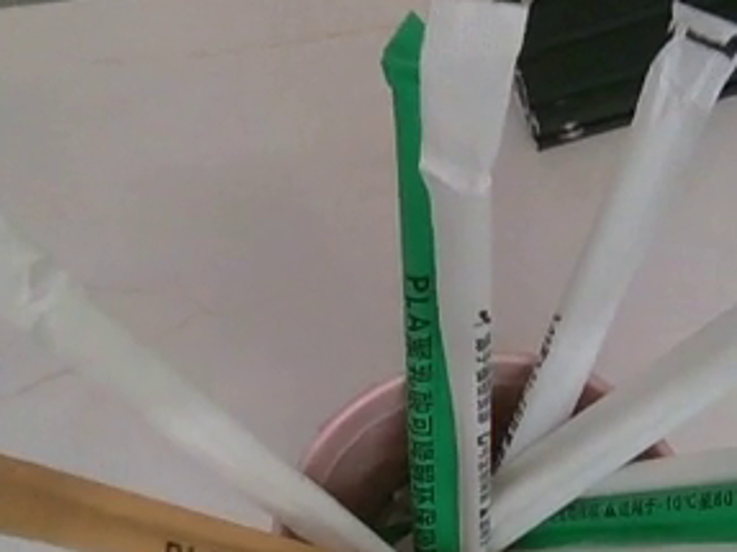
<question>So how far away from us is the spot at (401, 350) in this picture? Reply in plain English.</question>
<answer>From the viewpoint of this photo, the spot at (401, 350) is 34.9 cm away.</answer>
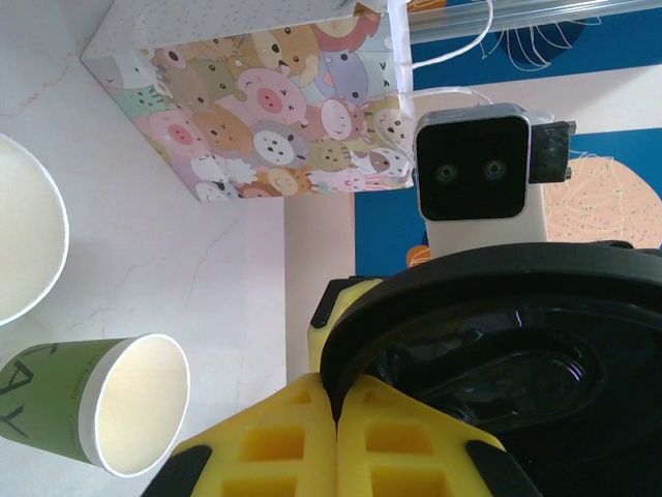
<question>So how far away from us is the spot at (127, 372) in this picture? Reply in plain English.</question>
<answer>From the viewpoint of this photo, the spot at (127, 372) is 30.5 cm away.</answer>
